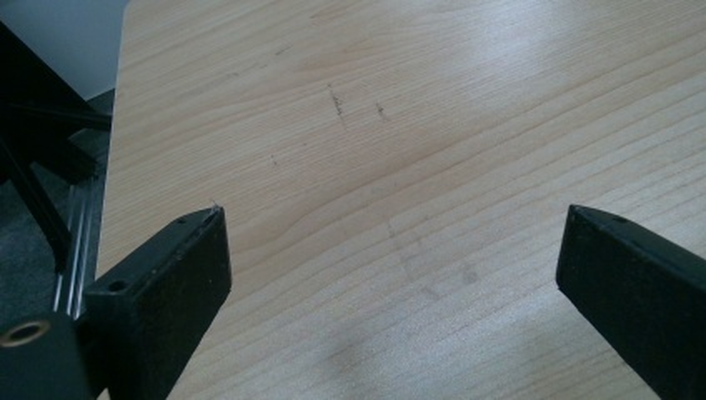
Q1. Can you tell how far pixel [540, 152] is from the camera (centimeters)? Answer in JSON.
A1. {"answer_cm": 15.7}

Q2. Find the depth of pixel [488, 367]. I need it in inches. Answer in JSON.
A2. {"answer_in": 4.7}

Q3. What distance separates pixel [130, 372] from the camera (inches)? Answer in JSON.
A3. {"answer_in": 2.5}

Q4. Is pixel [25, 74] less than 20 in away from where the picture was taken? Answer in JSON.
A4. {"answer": false}

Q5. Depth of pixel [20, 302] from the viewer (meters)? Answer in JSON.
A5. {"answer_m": 0.968}

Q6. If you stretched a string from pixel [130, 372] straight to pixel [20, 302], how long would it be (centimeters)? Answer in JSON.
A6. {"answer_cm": 126.9}

